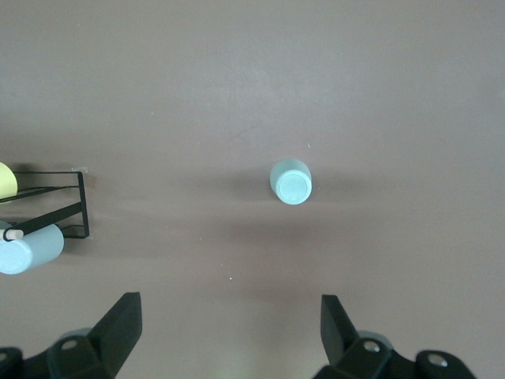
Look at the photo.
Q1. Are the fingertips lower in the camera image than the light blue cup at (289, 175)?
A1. Yes.

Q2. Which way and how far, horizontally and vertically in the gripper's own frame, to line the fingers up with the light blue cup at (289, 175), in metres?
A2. Right 0.068 metres; up 0.047 metres.

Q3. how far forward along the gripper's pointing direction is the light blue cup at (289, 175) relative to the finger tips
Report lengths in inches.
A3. 12.4 inches.

